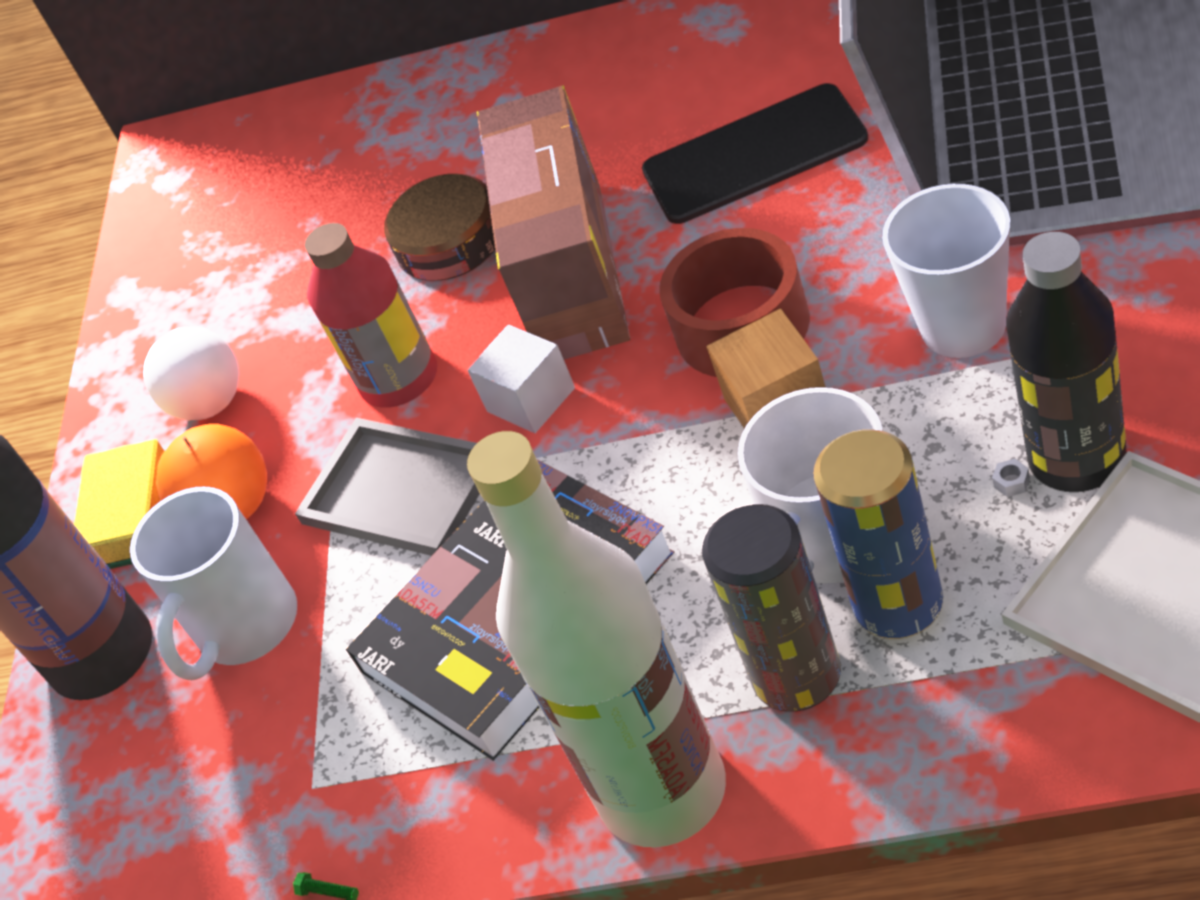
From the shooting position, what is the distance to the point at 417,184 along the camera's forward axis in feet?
4.623

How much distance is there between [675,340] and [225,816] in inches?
16.75

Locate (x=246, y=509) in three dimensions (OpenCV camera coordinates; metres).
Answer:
(-0.236, 0.040, 1.255)

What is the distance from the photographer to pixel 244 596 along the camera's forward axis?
3.830ft

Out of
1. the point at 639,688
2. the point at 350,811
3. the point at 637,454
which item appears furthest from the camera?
the point at 637,454

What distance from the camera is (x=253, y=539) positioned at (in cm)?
117.2

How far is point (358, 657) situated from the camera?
1.145 metres

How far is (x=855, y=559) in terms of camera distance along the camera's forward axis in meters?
1.027

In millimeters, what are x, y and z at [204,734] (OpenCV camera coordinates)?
(-248, 178, 1177)

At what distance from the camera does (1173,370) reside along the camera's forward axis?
115.3cm

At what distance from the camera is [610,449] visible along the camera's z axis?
4.053ft

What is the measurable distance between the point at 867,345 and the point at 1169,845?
700mm

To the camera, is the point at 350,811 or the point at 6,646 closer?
the point at 350,811

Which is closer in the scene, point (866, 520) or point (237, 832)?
point (866, 520)

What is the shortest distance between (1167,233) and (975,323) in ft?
0.514

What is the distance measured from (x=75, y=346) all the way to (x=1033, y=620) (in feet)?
5.811

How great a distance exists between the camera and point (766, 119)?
4.562 ft
